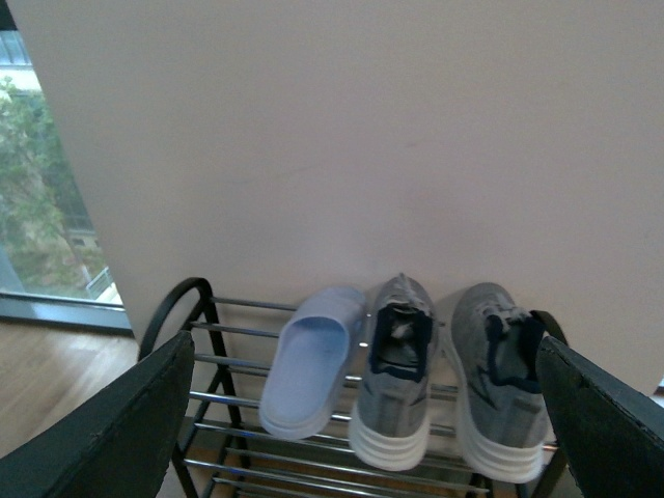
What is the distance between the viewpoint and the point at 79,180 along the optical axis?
59.9 centimetres

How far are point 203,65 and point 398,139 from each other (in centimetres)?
25.3

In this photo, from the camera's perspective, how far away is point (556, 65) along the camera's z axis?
446mm

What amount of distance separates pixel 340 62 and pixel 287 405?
1.271 ft

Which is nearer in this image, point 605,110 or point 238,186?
point 605,110

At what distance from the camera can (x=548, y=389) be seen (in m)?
0.094

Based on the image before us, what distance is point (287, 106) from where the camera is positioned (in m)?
0.509

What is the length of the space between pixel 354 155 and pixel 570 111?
0.830ft

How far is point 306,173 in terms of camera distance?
0.550 m

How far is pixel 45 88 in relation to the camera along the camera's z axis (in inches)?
21.03

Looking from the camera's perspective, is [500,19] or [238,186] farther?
[238,186]

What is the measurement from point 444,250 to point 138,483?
52.9 cm

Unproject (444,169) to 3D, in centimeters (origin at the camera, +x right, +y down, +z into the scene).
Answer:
(14.2, -10.6, 52.0)

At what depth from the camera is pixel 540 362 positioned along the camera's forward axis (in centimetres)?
9.9

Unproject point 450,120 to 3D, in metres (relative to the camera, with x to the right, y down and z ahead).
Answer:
(0.141, -0.158, 0.491)

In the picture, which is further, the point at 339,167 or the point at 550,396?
the point at 339,167

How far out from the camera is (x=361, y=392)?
429 millimetres

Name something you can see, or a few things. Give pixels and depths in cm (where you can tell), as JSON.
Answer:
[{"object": "rack", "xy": [208, 406]}, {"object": "sandal", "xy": [309, 359], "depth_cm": 50.2}]
